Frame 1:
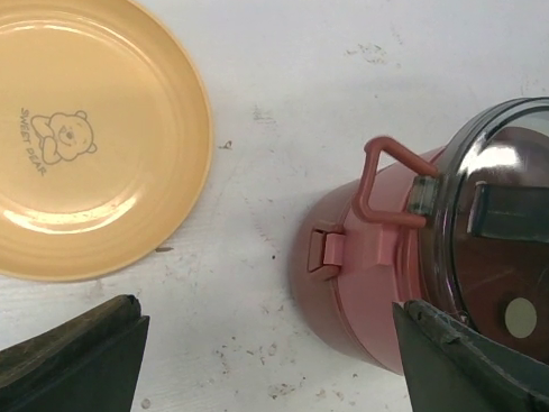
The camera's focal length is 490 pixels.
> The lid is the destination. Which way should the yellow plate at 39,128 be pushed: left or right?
right
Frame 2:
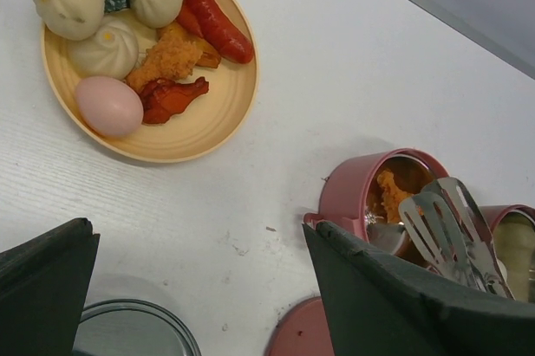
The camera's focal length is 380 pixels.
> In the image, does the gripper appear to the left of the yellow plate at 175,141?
nope
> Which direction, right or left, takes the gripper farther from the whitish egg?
right
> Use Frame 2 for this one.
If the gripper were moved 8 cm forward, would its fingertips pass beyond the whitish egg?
nope
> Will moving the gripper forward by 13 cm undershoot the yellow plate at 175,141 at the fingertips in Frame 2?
yep
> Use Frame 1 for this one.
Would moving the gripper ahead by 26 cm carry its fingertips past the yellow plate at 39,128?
yep
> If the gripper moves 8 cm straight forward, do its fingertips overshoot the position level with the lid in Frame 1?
nope
